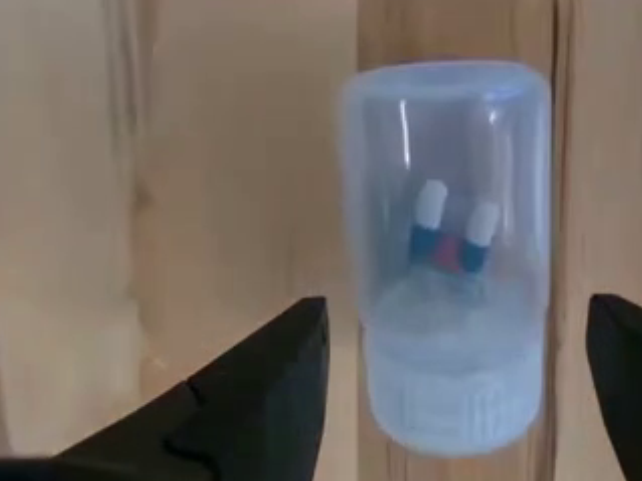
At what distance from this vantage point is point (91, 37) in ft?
0.43

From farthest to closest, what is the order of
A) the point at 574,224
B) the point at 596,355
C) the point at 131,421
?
1. the point at 574,224
2. the point at 596,355
3. the point at 131,421

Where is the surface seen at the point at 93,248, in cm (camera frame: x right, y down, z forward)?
(-4.8, 0.2, 14.8)

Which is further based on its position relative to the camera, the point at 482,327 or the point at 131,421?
the point at 482,327

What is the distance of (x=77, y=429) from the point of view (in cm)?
16.7

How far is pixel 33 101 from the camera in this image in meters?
0.14

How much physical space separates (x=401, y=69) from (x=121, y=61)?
2.18 inches

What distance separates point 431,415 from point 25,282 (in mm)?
95

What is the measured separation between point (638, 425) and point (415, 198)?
5.5 cm

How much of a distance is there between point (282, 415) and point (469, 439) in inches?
2.63

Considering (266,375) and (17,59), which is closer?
(266,375)

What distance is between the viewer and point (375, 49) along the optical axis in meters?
0.12

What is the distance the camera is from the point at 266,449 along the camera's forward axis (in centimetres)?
7.4

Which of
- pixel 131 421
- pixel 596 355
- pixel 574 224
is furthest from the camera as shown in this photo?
pixel 574 224

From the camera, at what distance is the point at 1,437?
17.4 centimetres

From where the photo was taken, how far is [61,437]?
0.555 feet

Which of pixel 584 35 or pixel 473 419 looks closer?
pixel 584 35

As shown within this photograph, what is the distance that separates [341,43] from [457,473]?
0.317 feet

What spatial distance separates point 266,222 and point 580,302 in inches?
2.58

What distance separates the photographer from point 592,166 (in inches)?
4.55

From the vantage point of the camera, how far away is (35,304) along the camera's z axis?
15.7 centimetres

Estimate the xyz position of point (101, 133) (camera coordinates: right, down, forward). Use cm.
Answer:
(-4.4, -2.2, 13.8)

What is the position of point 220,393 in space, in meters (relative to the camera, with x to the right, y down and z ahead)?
(-0.011, 0.017, 0.074)
